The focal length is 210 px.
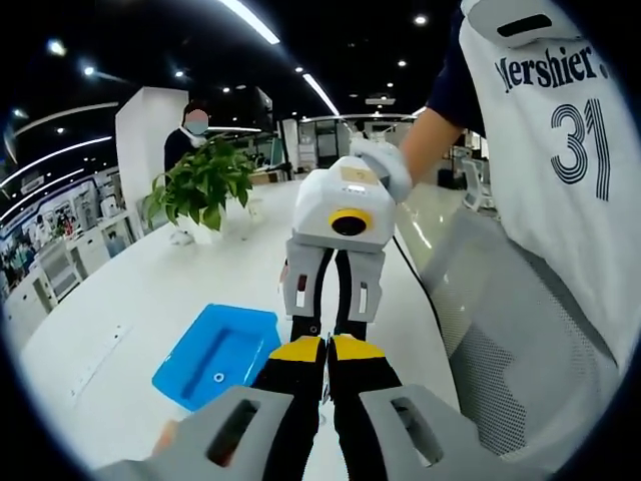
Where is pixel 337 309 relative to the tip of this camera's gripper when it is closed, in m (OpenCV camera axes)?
(0.021, 0.056, 0.230)

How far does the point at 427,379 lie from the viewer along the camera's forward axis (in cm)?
19.8

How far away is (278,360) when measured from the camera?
0.08 metres

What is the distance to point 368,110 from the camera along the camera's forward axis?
16.316 ft

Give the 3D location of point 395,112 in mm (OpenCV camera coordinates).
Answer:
(2063, -3673, 4949)

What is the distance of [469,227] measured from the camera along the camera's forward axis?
0.975 ft

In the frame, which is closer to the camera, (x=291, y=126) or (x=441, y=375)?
(x=441, y=375)

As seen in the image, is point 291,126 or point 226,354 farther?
point 291,126

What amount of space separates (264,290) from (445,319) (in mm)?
344

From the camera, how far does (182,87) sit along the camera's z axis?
2.26 meters

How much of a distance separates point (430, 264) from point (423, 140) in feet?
0.78

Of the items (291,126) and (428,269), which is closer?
(428,269)

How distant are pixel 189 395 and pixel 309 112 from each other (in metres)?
6.11

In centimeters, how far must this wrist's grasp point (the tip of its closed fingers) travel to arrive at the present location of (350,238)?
7.5

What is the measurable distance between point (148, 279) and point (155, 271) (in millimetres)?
48

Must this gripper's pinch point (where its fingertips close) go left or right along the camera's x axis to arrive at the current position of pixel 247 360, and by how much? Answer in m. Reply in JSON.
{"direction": "left", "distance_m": 0.109}

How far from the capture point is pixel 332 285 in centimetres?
40.7

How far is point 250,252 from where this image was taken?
57.5 cm

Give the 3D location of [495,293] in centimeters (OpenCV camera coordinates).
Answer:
(25.1, 7.5, 22.4)

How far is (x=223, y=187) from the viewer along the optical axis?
57.2 centimetres

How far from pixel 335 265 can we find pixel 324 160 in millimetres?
5596

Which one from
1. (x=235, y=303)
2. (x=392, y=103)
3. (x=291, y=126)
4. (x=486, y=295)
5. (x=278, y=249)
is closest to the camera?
(x=486, y=295)

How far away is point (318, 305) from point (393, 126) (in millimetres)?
6035

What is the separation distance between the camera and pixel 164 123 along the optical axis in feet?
7.13

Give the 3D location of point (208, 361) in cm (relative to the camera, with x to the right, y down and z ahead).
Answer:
(-16.8, 17.6, 24.1)

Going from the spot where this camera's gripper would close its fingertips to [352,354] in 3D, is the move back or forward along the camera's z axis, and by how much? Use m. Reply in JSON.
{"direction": "back", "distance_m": 0.028}

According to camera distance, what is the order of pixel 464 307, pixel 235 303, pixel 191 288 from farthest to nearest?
pixel 191 288 > pixel 235 303 > pixel 464 307
